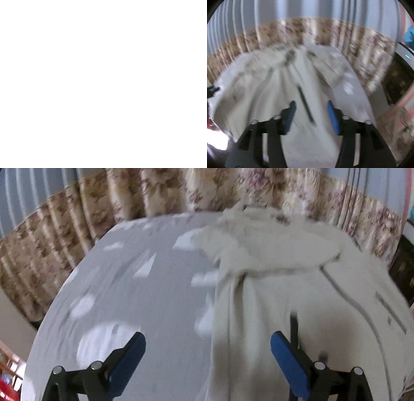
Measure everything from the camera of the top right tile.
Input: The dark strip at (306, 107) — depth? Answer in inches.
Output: 8.8 in
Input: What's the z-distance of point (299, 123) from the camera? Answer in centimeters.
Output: 18.4 cm
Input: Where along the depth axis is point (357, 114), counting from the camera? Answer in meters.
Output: 0.202 m
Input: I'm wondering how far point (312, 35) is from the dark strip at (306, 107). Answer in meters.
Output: 0.602 m
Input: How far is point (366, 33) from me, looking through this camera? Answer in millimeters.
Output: 502 mm
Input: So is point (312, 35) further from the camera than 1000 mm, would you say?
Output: No
